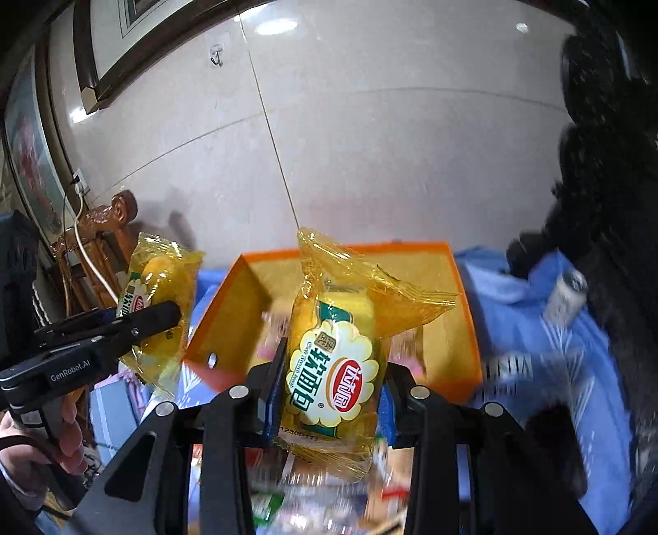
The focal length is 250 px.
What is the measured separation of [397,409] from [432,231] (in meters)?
0.416

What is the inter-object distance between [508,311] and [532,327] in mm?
52

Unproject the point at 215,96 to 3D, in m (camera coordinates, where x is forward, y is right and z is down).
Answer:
(0.313, -0.195, -0.309)

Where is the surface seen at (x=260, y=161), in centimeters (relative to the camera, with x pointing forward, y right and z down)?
(39.3, -12.1, -20.5)

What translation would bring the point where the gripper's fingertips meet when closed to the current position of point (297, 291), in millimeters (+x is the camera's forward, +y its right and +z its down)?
(328, -61, -16)

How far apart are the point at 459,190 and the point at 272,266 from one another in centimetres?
34.6

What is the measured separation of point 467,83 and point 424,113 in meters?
0.090

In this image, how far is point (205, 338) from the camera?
316 millimetres

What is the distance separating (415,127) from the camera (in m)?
0.315

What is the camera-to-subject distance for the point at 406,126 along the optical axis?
0.316 meters

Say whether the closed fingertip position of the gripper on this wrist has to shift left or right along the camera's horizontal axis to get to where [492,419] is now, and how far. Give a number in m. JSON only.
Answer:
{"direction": "right", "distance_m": 0.048}

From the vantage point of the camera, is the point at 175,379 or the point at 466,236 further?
the point at 466,236

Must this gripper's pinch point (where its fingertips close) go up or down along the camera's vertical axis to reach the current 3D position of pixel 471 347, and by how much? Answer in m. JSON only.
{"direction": "down", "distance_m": 0.032}

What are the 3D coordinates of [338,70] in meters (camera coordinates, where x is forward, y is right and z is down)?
(0.272, 0.011, -0.302)

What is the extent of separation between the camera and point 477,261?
0.420m

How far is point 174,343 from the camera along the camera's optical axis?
0.148 m

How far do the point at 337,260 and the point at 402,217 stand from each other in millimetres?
360

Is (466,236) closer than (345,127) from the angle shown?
No

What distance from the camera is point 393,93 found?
0.934ft

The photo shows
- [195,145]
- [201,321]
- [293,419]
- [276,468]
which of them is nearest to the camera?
[293,419]

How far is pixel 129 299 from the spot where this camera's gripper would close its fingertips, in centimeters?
14.5

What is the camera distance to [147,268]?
0.148 metres

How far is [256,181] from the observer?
1.381ft

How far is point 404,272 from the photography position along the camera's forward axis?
1.281 feet

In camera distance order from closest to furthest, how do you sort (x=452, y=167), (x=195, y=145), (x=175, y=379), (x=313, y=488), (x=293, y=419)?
(x=293, y=419)
(x=175, y=379)
(x=313, y=488)
(x=452, y=167)
(x=195, y=145)

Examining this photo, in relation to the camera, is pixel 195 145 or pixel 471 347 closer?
pixel 471 347
